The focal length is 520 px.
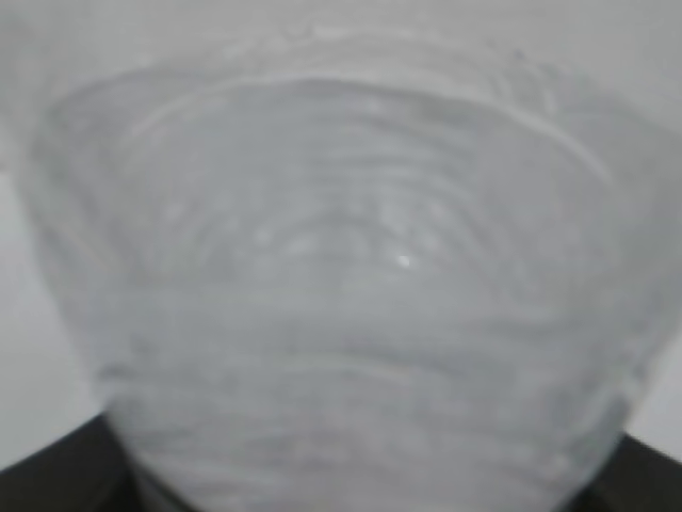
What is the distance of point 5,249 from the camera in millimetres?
432

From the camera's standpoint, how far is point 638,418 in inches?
11.69

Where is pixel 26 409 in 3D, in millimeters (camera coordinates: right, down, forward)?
(-178, 97, 296)

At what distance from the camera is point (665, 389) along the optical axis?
31.5 centimetres

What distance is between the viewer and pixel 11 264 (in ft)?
1.36

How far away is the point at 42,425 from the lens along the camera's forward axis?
0.943 feet

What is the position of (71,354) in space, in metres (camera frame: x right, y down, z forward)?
(-0.171, 0.074, 0.332)

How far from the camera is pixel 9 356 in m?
0.33

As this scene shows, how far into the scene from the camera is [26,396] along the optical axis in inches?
11.96

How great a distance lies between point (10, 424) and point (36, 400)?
0.059 feet

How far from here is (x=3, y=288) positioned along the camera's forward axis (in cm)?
38.8

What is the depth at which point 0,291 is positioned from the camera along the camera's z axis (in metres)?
0.39

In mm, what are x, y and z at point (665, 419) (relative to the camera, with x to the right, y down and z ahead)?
(181, 103, 296)
